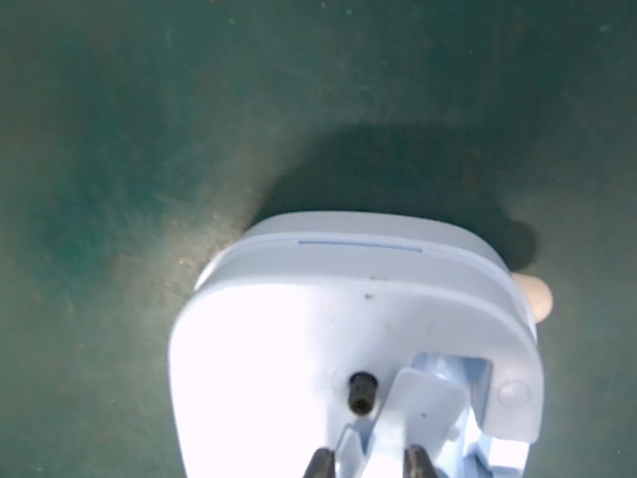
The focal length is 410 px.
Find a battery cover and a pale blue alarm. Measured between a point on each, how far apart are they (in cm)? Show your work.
Battery cover: at (423, 396), depth ≈ 10.0 cm
Pale blue alarm: at (282, 365), depth ≈ 10.1 cm
Offset across the image ≈ 3.5 cm
Depth offset = 10.1 − 10.0 = 0.1 cm
Distance = √(offset across the image² + depth offset²) = √(3.5² + 0.1²) = 3.5 cm
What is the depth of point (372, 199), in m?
0.122
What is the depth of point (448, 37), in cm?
10.6
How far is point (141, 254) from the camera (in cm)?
13.8
